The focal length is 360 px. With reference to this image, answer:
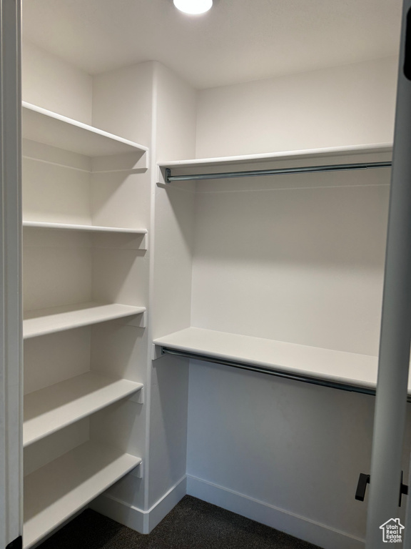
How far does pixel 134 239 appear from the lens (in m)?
1.98

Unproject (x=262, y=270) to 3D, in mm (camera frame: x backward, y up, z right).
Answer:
(-2105, 23, 328)

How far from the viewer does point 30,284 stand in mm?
1809

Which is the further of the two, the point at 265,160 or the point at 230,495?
the point at 230,495

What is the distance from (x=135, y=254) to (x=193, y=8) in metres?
1.13

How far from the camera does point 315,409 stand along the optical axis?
6.53 feet

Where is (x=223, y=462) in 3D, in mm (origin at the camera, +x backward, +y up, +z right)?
(-2262, -1167, 113)

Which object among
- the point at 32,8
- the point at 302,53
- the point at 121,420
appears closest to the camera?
the point at 32,8

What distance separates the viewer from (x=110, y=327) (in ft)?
6.94

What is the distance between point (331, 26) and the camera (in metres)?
1.52

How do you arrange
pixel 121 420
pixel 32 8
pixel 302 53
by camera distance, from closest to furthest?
1. pixel 32 8
2. pixel 302 53
3. pixel 121 420

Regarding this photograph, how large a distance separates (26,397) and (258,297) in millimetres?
1324

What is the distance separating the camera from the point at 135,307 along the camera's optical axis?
2.01 metres

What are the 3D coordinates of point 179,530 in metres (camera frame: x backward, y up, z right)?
(-2.05, -1.44, -0.15)

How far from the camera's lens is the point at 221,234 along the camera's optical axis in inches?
87.4

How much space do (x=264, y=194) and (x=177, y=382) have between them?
1.24 m

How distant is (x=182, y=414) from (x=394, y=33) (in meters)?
2.27

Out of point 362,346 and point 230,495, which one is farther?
point 230,495

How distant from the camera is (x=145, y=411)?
2010 millimetres

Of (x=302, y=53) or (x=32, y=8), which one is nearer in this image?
(x=32, y=8)

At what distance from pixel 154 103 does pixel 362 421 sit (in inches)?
77.0

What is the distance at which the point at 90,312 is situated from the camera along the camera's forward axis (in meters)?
1.86

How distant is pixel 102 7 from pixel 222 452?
93.3 inches
